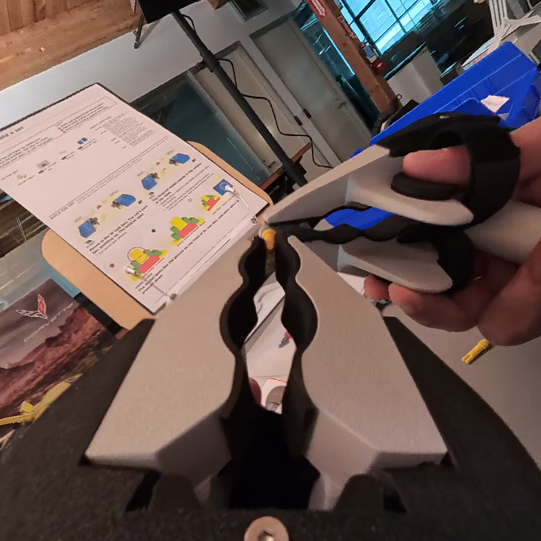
[INFO] closest to lens, the blue bin at <497, 88> or the spot at <150, 43>: blue bin at <497, 88>
[INFO] closest to lens, the stand at <121, 191> or the spot at <183, 341>: spot at <183, 341>
[INFO] closest to lens, the spot at <160, 12> or the spot at <405, 412>: spot at <405, 412>
[INFO] closest to lens, the spot at <421, 74> or the spot at <332, 314>: spot at <332, 314>
[INFO] distance camera to the spot at <186, 381> (millimetres): 78
